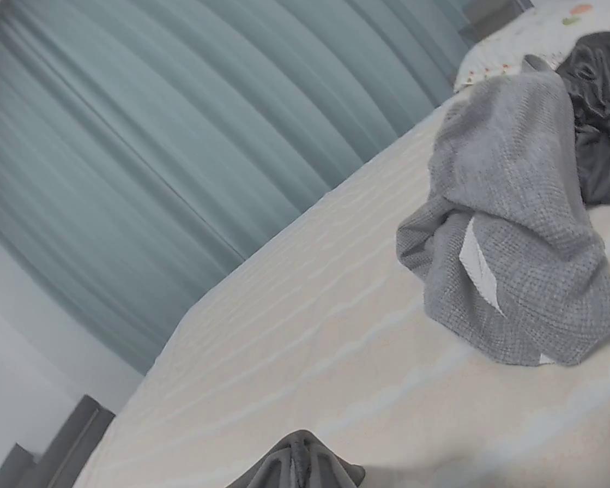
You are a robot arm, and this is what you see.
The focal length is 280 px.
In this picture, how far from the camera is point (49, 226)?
1.6 m
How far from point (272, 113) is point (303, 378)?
1.2 m
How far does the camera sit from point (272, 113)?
1.3 m
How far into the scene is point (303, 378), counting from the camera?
0.3 m
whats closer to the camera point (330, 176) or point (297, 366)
point (297, 366)
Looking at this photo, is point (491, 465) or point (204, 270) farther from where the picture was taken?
point (204, 270)
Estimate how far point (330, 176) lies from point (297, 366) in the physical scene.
1.1 m
